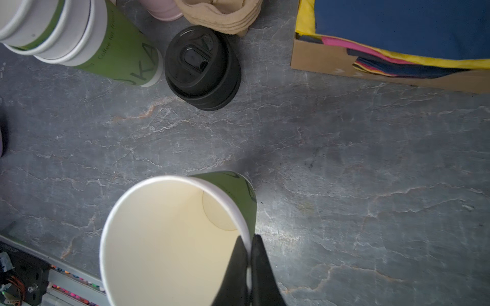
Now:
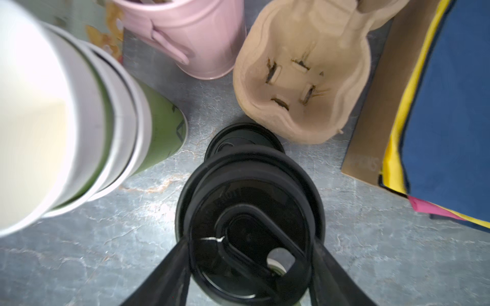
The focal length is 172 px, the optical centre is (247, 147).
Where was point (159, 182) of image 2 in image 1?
[146, 108]
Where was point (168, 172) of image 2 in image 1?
[152, 99]
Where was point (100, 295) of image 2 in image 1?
[112, 208]
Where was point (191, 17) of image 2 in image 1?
out of view
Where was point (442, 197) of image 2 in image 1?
[359, 35]
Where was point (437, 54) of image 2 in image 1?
out of view
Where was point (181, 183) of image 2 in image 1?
[162, 105]
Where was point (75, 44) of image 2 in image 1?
out of view
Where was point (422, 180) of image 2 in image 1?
[334, 23]
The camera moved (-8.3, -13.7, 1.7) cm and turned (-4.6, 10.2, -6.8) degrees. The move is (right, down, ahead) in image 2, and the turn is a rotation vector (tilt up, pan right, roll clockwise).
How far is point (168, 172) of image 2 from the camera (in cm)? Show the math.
Match in image 1: (152, 99)
Lens distortion: small
Without the rotation = (152, 99) rotated by (4.6, -10.2, 6.8) degrees = (112, 62)
Shift in y = 62 - 172 = -110 px
Pixels from centre = 62 - 147 = -85 px
Depth = (focal length · move down - pixels from centre · move ahead) / shift = (172 · (-13.7) - (-85) · 1.7) / (-110) = (-2356.4 - (-144.5)) / (-110) = -2211.9 / (-110) = 20.1 cm
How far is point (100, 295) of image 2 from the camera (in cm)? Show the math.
Match in image 1: (112, 208)
Lens distortion: small, but non-square pixels can throw off triangulation
Depth by eye ≈ 22.2 cm
